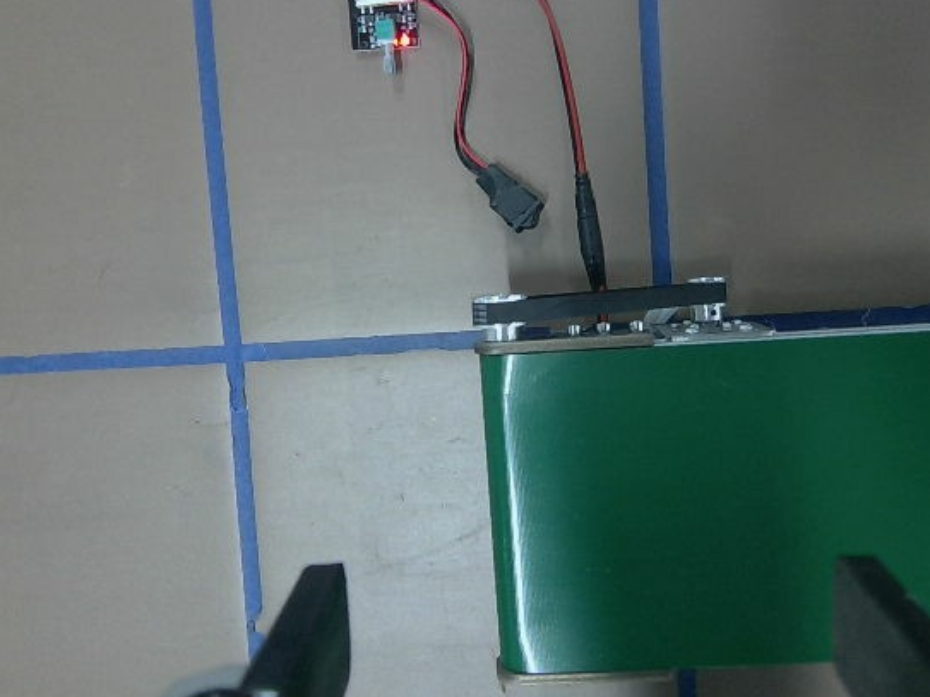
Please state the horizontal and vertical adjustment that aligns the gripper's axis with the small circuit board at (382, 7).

3.5 in left; 7.0 in up

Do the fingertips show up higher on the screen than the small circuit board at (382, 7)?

no

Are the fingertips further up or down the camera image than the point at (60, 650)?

up

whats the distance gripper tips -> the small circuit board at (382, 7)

13.4 in

